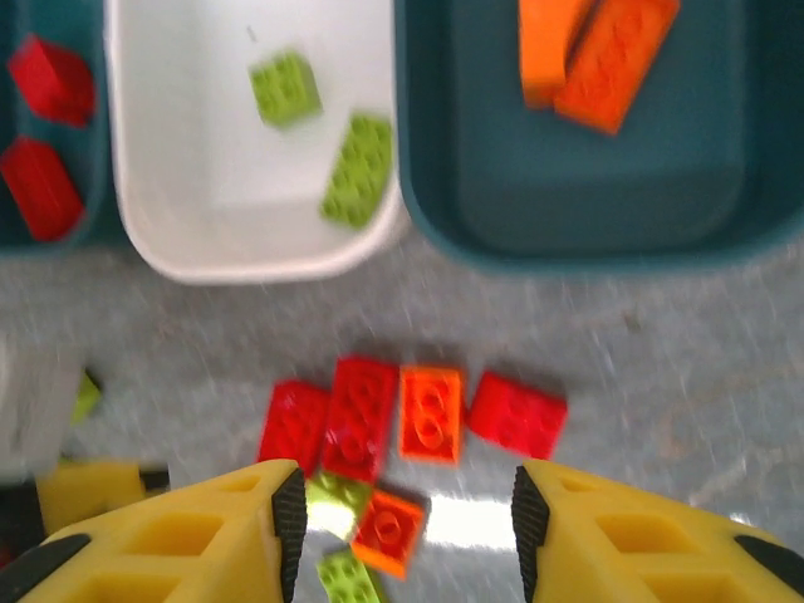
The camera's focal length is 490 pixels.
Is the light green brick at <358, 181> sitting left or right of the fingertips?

left

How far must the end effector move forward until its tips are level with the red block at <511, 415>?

around 12.8 centimetres

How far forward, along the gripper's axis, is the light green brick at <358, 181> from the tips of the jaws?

around 20.5 centimetres

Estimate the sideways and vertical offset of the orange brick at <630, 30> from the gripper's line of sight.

10.4 centimetres to the right, 8.5 centimetres up

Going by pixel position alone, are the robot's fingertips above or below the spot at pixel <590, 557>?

above

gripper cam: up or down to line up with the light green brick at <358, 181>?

up

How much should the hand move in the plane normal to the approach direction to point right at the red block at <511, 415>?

5.2 centimetres to the right, 8.9 centimetres down

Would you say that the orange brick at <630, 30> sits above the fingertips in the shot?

yes

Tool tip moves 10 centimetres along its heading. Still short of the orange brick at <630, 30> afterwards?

yes

